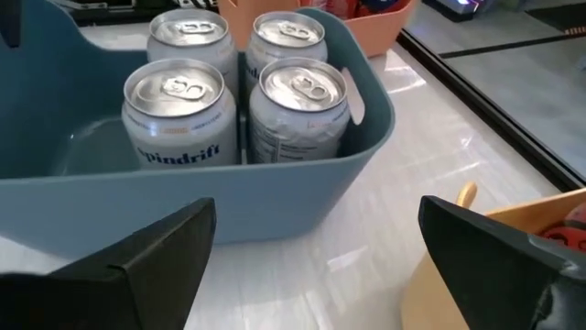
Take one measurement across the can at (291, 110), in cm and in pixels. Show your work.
True span ≈ 6.5 cm
Opposite edges: (250, 110), (349, 110)
Span in pixels = 349 − 250 = 99 px
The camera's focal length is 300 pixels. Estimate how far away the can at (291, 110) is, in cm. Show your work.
Distance = focal length × true span / span in pixels = 300 × 6.5 / 99 = 19.7 cm
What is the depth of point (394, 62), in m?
0.46
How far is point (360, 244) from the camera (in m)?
0.26
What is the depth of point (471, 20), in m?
2.83
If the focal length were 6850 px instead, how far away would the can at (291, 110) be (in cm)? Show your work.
Distance = focal length × true span / span in pixels = 6850 × 6.5 / 99 = 449.7 cm
